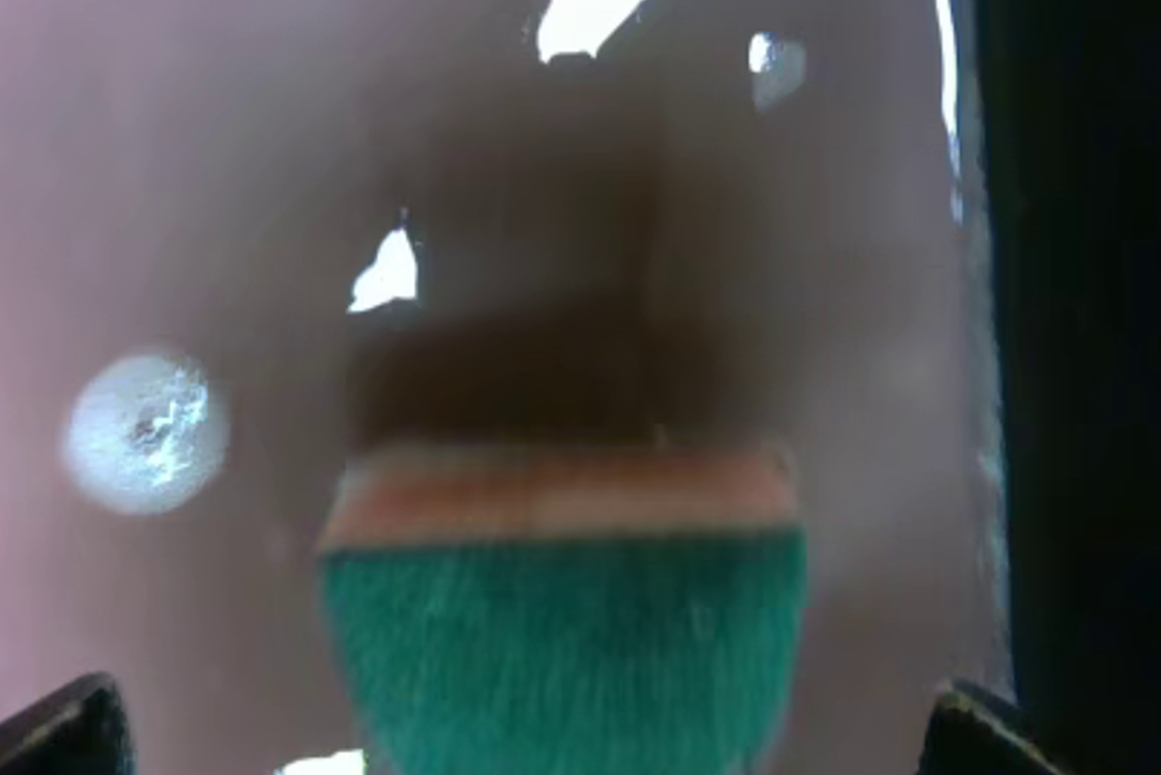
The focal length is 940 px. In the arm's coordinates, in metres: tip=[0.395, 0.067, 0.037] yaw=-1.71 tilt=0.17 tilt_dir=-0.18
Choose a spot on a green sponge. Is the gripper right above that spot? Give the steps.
Green sponge: pixel (566, 664)
Spot straight below the gripper: (519, 688)
Gap right in the picture ≈ 0.006 m
Gap up in the picture ≈ 0.003 m
Picture right, in the arm's axes = (cos(yaw), sin(yaw)) = (cos(-1.71), sin(-1.71)) = (-0.139, -0.990)
Picture up, in the arm's axes = (-sin(yaw), cos(yaw)) = (0.990, -0.139)
Move = gap right × picture right + gap up × picture up = 0.006 × (-0.139, -0.990) + 0.003 × (0.990, -0.139) = (0.002, -0.006) m
New position = tip + move = (0.395, 0.067) + (0.002, -0.006) = (0.397, 0.061) m
Length of the move = √(0.002² + (-0.006)²) = 0.006 m
Lined up (within 0.02 m)? 0.006 < 0.02, so yes
